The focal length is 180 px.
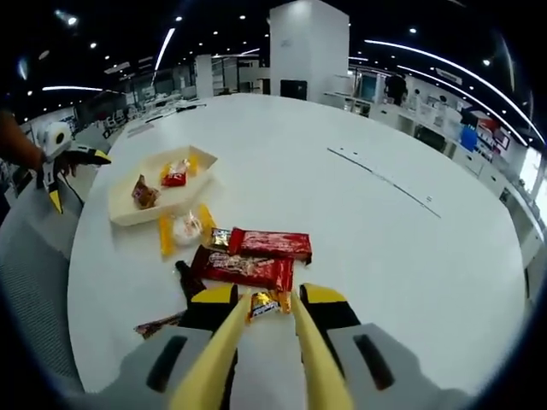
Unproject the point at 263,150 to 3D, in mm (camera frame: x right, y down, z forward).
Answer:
(-15, -125, 383)

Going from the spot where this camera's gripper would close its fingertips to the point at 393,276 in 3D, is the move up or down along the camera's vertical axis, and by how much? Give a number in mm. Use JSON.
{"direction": "down", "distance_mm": 20}

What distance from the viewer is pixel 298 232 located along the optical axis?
207 mm

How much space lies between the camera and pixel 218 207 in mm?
242

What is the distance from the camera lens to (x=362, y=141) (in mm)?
462

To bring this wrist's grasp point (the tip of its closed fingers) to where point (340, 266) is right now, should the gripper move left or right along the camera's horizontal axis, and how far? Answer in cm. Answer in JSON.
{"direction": "right", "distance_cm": 6.2}

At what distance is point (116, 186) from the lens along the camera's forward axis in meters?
0.25

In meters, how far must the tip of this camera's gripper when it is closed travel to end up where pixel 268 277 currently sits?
0.03

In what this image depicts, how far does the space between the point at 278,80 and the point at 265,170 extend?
3230 millimetres

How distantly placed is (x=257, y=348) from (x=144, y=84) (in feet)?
22.83

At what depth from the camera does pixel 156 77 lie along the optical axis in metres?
3.90

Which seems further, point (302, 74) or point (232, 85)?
point (232, 85)

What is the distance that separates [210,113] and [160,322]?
2.945ft

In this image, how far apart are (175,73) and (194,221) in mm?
6830

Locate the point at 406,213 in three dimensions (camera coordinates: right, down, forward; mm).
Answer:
(216, 10, 227)

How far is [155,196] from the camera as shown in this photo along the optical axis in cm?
22.3

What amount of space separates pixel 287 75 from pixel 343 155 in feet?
9.82

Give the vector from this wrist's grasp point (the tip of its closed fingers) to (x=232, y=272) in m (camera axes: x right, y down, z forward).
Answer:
(-0.046, 0.003, 0.027)

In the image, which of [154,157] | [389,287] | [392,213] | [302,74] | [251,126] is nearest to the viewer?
[389,287]

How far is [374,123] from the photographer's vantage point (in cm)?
69.7

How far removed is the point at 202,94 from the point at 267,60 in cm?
334.5

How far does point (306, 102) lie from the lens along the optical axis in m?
1.03

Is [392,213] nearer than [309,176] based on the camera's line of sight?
Yes

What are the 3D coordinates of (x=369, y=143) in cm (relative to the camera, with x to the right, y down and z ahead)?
(29.7, -19.4, 45.7)

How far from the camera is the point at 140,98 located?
13.109 ft

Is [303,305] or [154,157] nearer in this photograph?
[303,305]

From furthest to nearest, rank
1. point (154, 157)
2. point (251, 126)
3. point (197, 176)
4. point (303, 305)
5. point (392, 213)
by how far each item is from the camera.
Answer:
point (251, 126) → point (154, 157) → point (197, 176) → point (392, 213) → point (303, 305)
